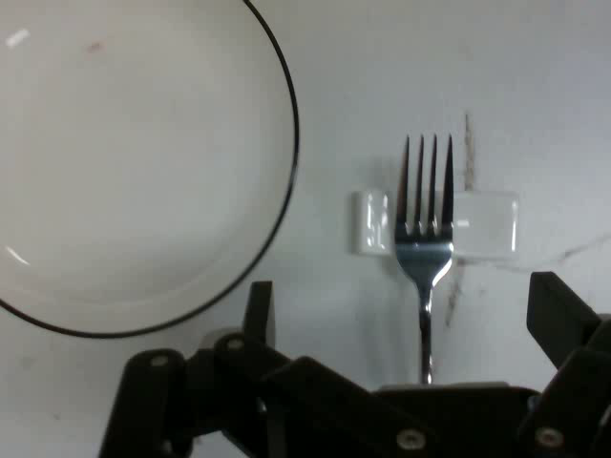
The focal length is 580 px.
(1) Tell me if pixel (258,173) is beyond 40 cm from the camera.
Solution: No.
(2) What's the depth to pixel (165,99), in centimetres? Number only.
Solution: 30.2
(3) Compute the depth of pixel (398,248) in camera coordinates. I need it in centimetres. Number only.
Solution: 27.8
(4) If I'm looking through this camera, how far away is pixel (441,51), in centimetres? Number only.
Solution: 30.1
